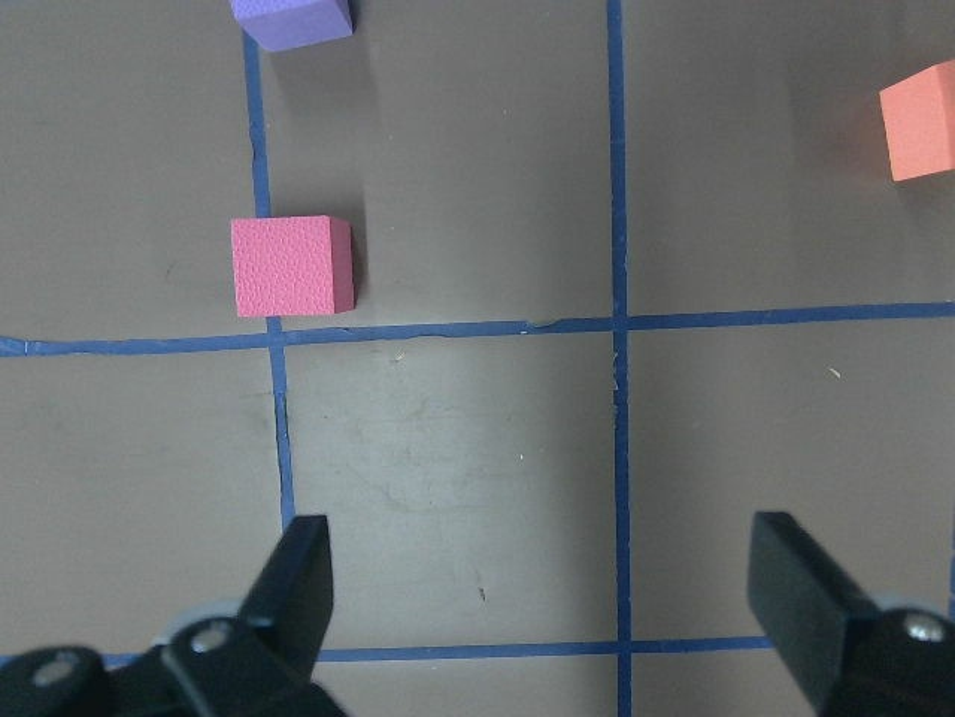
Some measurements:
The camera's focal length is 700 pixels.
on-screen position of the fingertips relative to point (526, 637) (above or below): above
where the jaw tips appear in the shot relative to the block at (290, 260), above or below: below
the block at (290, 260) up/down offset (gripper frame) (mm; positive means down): -41
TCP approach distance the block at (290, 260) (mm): 269
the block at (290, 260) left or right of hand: left
